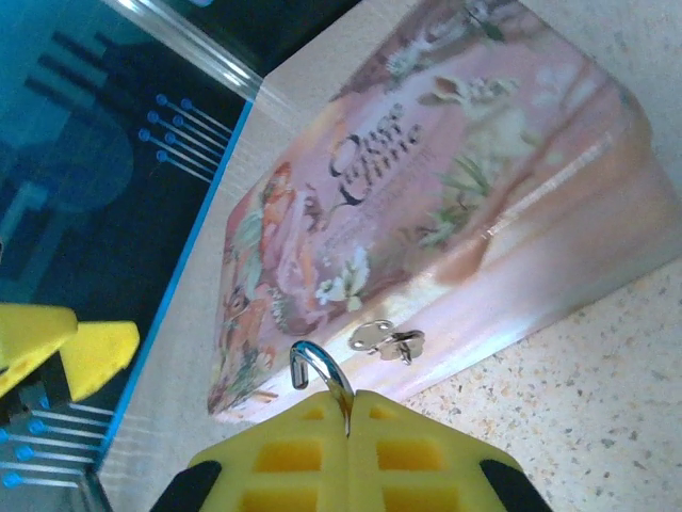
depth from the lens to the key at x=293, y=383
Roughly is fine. not in view
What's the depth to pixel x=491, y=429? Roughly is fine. approximately 20 centimetres
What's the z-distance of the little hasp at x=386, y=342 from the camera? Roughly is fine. approximately 18 centimetres
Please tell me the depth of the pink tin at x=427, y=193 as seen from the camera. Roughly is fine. approximately 17 centimetres
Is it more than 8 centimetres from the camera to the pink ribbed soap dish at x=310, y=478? not in this picture
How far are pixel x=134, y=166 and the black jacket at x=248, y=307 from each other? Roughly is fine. not found
